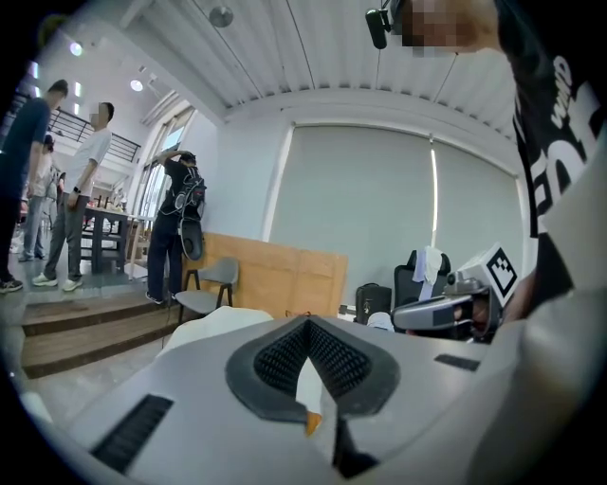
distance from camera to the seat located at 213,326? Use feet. Somewhere near 2.2 ft.
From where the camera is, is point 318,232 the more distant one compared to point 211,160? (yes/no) No
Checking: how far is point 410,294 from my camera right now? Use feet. 3.1 ft or so.
